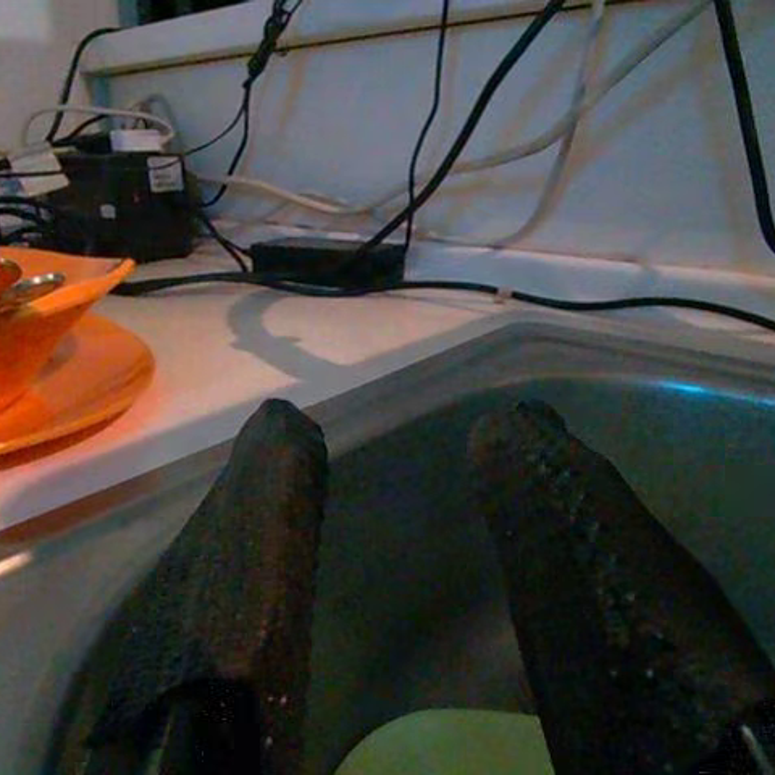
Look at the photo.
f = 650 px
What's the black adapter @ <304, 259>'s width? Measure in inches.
1.6

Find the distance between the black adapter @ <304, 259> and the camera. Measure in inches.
21.0

